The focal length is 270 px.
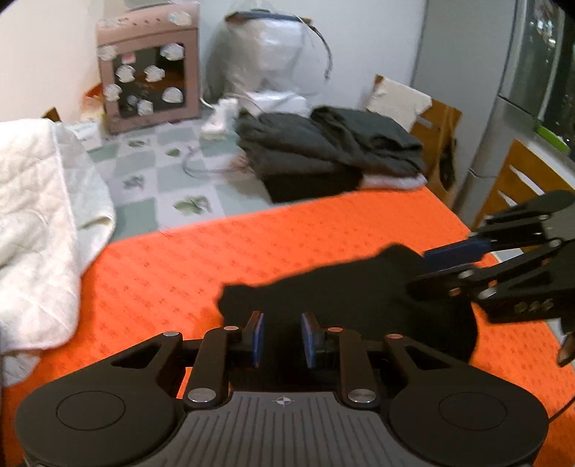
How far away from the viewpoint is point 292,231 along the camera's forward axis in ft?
1.251

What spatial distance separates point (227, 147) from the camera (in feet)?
1.851

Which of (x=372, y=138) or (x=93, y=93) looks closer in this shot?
(x=372, y=138)

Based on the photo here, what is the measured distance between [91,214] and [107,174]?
0.174 meters

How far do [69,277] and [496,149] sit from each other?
4.531 feet

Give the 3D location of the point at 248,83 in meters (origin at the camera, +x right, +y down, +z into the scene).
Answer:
(-0.101, -0.399, 0.645)

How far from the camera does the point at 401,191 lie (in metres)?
0.485

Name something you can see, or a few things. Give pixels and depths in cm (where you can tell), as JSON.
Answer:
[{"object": "cabinet", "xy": [149, 96], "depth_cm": 61.0}, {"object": "quilt", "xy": [36, 202]}, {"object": "garment", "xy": [353, 300]}, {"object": "bag", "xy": [273, 60], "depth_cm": 56.5}, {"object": "tabletop", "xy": [287, 253], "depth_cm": 34.7}]

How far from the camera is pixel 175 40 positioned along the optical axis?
0.532 metres

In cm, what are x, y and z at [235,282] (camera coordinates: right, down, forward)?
(-6.0, 5.5, 30.6)

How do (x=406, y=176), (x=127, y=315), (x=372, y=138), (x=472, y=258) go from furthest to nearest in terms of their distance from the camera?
(x=406, y=176), (x=372, y=138), (x=127, y=315), (x=472, y=258)

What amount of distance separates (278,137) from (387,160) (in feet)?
0.636

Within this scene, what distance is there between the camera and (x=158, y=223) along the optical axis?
0.372 meters

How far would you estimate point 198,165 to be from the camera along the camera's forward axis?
50.1 centimetres

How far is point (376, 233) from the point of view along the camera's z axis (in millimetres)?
389

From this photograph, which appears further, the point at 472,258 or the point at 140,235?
the point at 140,235

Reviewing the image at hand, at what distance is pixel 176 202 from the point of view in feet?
1.351
